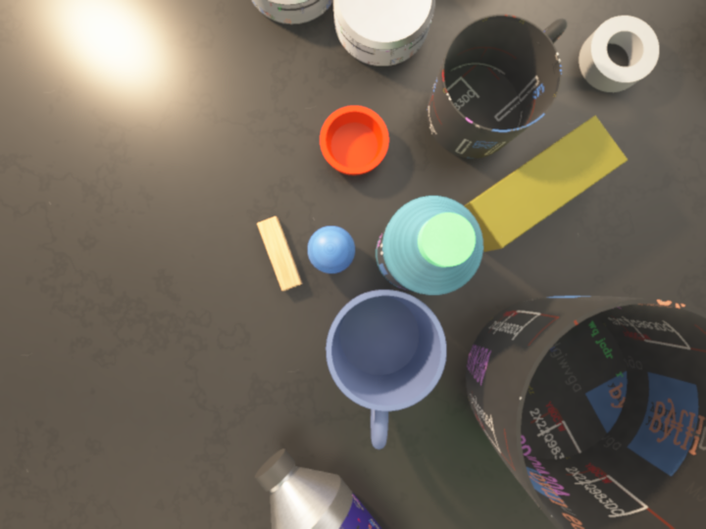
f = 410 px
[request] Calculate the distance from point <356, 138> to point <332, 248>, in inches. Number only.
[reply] 4.3
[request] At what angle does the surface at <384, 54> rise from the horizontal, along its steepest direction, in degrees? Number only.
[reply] 89
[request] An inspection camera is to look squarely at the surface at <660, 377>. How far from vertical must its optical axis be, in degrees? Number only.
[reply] 86
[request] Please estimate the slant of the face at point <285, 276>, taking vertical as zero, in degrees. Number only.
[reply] 90
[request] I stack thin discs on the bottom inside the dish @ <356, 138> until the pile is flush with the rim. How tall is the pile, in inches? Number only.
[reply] 0.6
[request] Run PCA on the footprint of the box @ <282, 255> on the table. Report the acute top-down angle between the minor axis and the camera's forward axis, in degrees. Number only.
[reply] 69
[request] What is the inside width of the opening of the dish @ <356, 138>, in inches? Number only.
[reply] 1.9
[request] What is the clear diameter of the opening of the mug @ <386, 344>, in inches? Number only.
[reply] 3.0
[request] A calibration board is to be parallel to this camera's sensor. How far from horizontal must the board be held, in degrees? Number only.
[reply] 2
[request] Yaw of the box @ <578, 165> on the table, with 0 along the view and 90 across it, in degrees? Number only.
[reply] 57
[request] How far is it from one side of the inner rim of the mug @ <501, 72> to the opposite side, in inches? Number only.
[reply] 3.3
